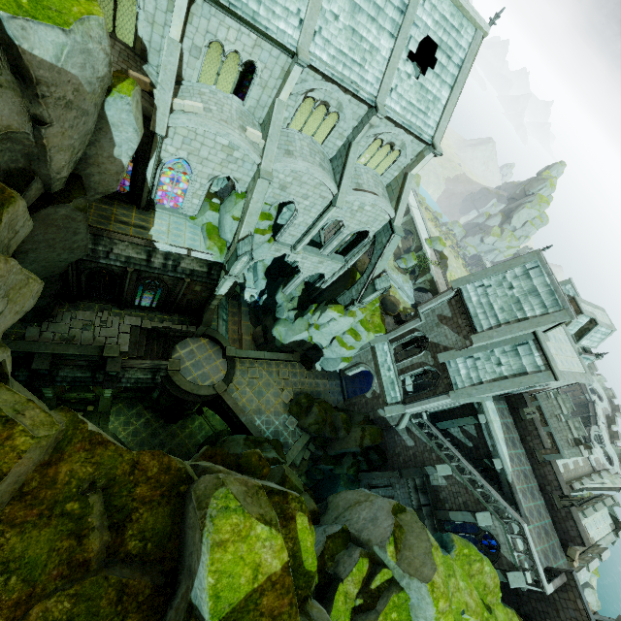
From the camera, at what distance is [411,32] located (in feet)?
63.5

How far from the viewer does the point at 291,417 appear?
97.3 ft

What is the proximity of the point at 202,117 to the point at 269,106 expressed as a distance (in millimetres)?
4946

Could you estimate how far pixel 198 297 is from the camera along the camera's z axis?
25.0 meters

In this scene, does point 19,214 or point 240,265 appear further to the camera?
point 240,265

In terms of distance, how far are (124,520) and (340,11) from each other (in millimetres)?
25001

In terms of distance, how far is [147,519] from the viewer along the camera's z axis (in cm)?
898

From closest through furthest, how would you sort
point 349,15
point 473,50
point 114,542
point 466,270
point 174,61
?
point 114,542, point 174,61, point 349,15, point 473,50, point 466,270

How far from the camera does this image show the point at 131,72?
590 inches

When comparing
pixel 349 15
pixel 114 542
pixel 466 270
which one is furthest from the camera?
pixel 466 270

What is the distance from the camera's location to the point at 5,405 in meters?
7.92

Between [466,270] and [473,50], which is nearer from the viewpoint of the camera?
[473,50]

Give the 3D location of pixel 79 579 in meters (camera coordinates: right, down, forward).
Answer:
(-5.61, 6.53, 7.53)

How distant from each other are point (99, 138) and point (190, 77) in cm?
829

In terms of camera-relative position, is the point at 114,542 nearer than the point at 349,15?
Yes

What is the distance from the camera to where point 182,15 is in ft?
47.7

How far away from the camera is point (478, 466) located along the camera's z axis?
25.0 m

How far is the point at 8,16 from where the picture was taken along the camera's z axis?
7.40 metres

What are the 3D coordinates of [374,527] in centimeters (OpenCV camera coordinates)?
(312, 1063, 1522)

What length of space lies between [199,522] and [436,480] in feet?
76.5

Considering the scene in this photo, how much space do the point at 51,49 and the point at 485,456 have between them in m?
32.7

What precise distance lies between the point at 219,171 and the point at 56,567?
19003 millimetres

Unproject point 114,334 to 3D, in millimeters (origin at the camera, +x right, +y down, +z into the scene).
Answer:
(-14729, 1791, 23391)
